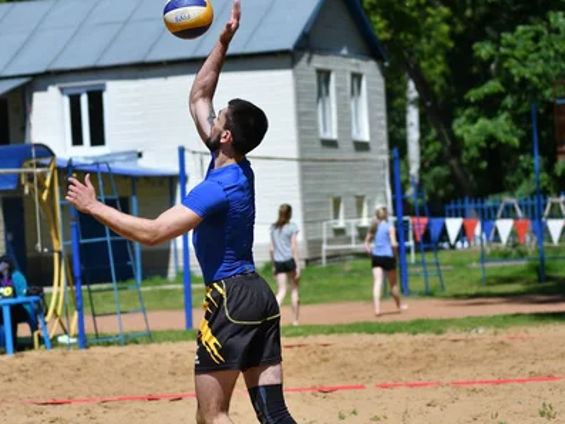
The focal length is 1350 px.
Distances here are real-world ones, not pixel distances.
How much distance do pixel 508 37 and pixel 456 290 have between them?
20.4 metres

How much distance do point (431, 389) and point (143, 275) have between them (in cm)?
2185

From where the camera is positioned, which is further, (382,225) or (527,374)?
(382,225)

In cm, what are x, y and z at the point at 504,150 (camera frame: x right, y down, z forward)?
(789, -220, 4832)

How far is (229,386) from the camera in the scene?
629 centimetres

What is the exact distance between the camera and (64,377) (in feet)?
46.2

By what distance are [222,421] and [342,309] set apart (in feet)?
54.1

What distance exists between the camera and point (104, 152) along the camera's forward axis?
34.7m

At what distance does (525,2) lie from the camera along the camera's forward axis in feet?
165

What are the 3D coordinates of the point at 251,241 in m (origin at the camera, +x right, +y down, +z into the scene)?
(-0.15, 0.14, 6.36)

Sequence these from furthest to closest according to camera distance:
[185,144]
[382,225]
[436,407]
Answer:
[185,144]
[382,225]
[436,407]

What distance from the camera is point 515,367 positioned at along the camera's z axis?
43.0 ft

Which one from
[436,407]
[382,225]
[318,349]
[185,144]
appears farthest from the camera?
[185,144]

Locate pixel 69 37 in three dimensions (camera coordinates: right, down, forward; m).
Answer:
(-5.73, -4.69, 36.12)

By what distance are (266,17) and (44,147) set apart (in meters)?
17.4

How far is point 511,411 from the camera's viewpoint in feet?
33.9

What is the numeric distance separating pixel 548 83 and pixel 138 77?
15251 mm

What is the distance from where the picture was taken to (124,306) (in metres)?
26.1

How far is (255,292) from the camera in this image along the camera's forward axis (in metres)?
6.30

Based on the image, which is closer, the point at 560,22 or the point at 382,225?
the point at 382,225

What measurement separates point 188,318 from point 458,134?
27.5m

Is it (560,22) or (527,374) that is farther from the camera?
(560,22)

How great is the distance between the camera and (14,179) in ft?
57.6
